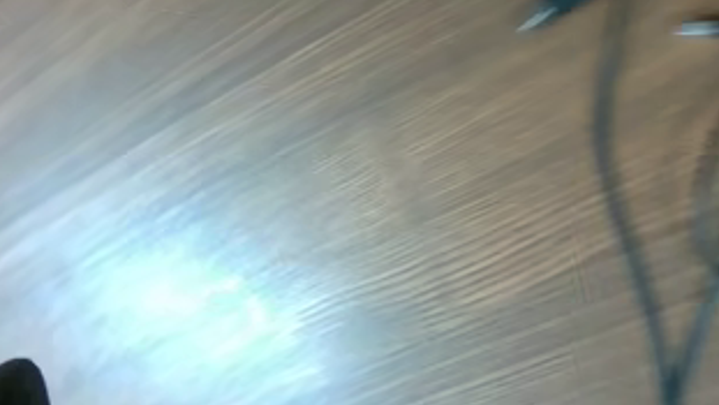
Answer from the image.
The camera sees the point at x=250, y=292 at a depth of 383 mm.
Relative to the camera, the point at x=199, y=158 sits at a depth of 390 mm.
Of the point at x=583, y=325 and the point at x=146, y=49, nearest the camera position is the point at x=583, y=325.
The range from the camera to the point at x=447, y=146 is 335 mm.
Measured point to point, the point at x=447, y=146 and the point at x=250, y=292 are 125 mm apart.
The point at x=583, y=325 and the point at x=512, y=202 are 59 mm apart.
